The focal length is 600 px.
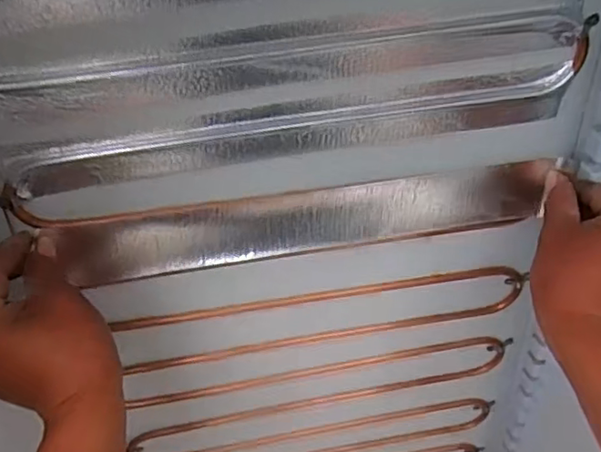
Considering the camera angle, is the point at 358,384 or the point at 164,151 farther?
the point at 358,384

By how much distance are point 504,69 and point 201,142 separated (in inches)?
9.45

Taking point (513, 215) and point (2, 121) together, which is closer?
point (2, 121)

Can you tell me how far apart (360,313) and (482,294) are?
0.136 m

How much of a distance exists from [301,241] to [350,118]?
108 mm

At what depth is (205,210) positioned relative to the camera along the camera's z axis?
0.475 metres

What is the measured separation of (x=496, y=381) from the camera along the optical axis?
773mm

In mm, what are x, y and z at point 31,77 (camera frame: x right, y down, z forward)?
(-181, -100, 404)

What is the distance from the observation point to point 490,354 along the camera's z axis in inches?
28.18

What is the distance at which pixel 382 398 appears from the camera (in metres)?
0.782

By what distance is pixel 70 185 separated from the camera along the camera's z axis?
1.510 feet

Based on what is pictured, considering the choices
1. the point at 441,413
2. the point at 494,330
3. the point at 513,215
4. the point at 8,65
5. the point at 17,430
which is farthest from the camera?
the point at 441,413

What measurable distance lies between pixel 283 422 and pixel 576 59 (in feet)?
1.811

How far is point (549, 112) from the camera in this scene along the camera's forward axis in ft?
1.646

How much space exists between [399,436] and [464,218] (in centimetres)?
44.8

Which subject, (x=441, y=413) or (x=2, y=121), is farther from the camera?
(x=441, y=413)

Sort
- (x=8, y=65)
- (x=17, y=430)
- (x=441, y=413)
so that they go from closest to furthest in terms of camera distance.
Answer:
(x=8, y=65), (x=17, y=430), (x=441, y=413)

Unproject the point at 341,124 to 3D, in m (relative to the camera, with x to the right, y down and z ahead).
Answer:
(0.031, -0.078, 0.463)

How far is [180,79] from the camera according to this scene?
42.2cm

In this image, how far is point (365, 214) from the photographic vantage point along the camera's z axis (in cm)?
49.5

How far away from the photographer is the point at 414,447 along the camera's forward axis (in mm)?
870

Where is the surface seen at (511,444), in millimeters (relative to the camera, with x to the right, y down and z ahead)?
(277, 287, 790)

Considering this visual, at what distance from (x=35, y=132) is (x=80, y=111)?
3.7cm
